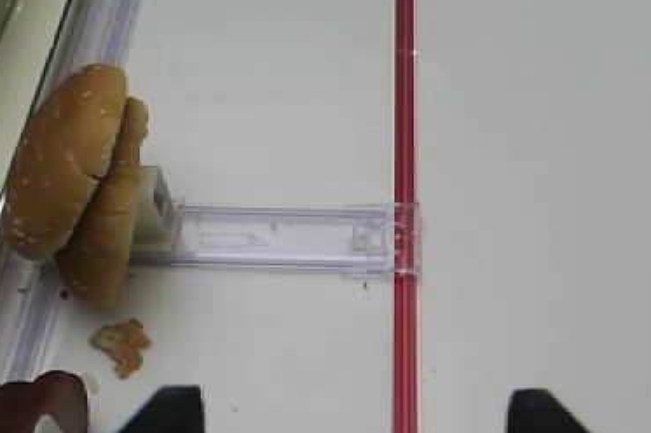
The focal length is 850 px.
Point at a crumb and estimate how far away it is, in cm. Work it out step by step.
Location: (121, 341)
Edges: (108, 325), (142, 363)
Size in pixels = √((142 − 108)² + (363 − 325)²) = 51 px
True size ≈ 2.3 cm
Depth = focal length × true size ÷ size in pixels = 850 × 2.3 ÷ 51 = 38.3 cm
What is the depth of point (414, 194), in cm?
41.8
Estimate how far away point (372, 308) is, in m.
0.38
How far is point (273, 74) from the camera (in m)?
0.47
